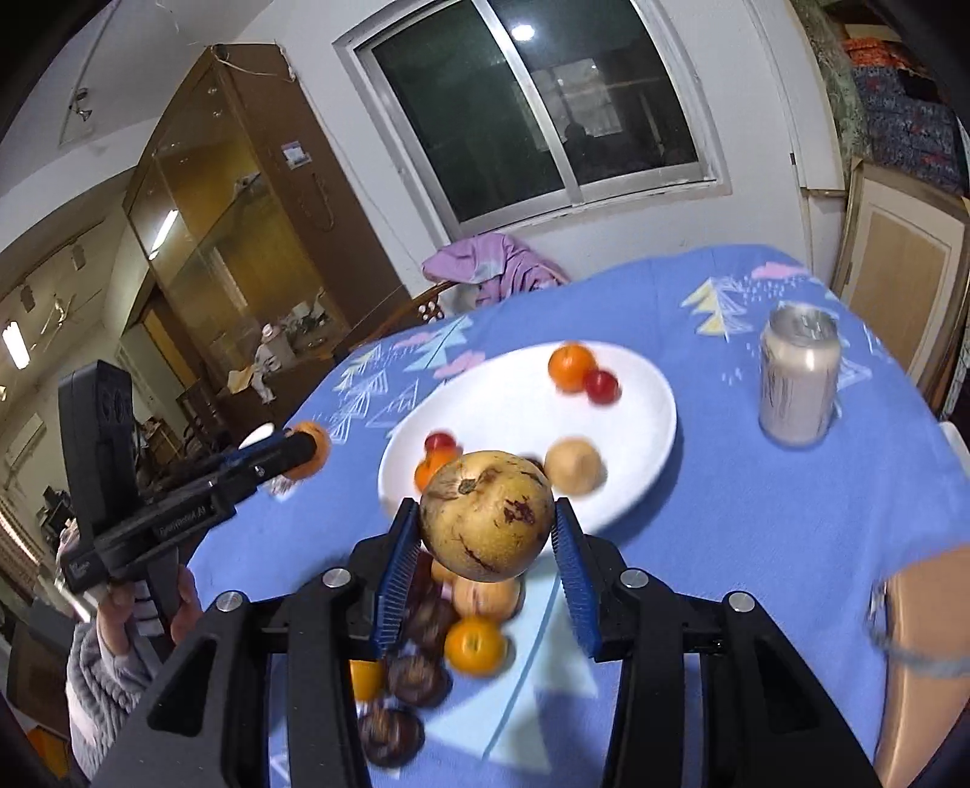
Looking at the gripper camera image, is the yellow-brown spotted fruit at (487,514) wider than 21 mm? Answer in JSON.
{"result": true}

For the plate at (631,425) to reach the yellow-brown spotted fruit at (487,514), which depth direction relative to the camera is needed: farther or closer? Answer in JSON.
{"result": "closer"}

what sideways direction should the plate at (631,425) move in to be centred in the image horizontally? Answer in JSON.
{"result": "left"}

